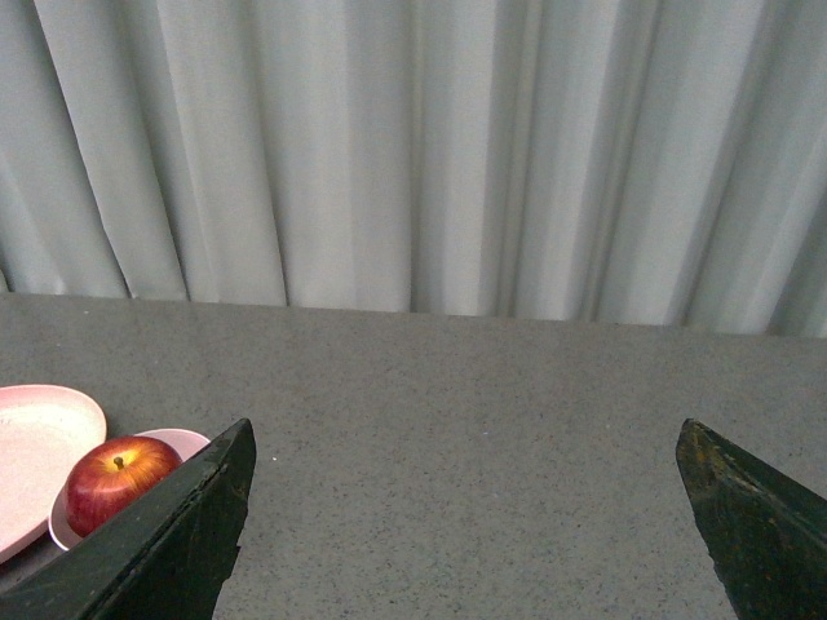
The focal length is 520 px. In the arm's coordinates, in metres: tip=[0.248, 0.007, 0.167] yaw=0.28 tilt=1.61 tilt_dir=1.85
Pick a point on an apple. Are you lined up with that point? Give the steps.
Apple: at (118, 479)
Spot straight below the gripper: below the picture
Gap right in the picture: about -0.219 m
Gap up in the picture: about 0.182 m
Picture right, in the arm's axes = (cos(yaw), sin(yaw)) = (cos(0.28), sin(0.28)) = (0.961, 0.276)
Picture up, in the arm's axes = (-sin(yaw), cos(yaw)) = (-0.276, 0.961)
Move = gap right * picture right + gap up * picture up = -0.219 * (0.961, 0.276) + 0.182 * (-0.276, 0.961) = (-0.261, 0.114) m
New position = tip + move = (0.248, 0.007) + (-0.261, 0.114) = (-0.013, 0.121) m
Length of the move = sqrt((-0.261)^2 + 0.114^2) = 0.285 m
Lined up (within 0.02 m)? 0.285 >= 0.02, so no
